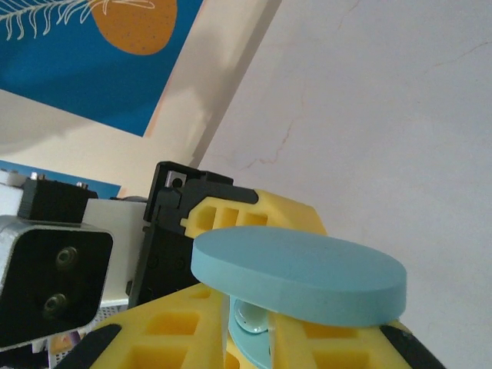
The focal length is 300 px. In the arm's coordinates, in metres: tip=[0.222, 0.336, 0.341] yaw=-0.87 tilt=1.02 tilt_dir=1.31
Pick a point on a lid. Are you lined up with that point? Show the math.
Lid: pixel (299, 273)
Where the gripper would land, going straight down: (455, 285)
Gap right in the picture: about 0.027 m, after correcting for the viewing angle (in raw pixels, the point is left of the landing spot)
Gap up in the picture: about 0.006 m
Picture right, in the arm's axes = (cos(yaw), sin(yaw)) = (cos(-0.87), sin(-0.87)) = (0.645, -0.764)
Picture up, in the arm's axes = (-sin(yaw), cos(yaw)) = (0.764, 0.645)
Move = gap right * picture right + gap up * picture up = 0.027 * (0.645, -0.764) + 0.006 * (0.764, 0.645) = (0.022, -0.017) m
Target = tip + move = (0.222, 0.336) + (0.022, -0.017) = (0.244, 0.319) m
Distance to move = sqrt(0.022^2 + (-0.017)^2) = 0.028 m
Lined up (within 0.02 m)? 0.028 >= 0.02, so no
